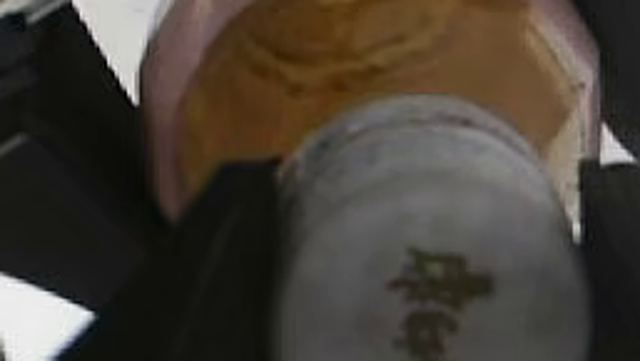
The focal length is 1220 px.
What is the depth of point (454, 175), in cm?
10.3
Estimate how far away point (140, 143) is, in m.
0.161
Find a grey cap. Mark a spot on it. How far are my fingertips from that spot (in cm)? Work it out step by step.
Where the fingertips would meet: at (432, 261), depth ~ 12.1 cm
Grey cap: at (434, 319), depth ~ 10.2 cm
Forward = object depth - fingertip depth = 10.2 - 12.1 = -1.9 cm
Right of the fingertips ~ 0.0 cm
Down from the fingertips ~ 0.1 cm
Distance = sqrt(forward**2 + right**2 + down**2) = sqrt((-1.9)**2 + 0.0**2 + 0.1**2) = 1.9 cm
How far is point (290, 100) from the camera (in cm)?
13.8
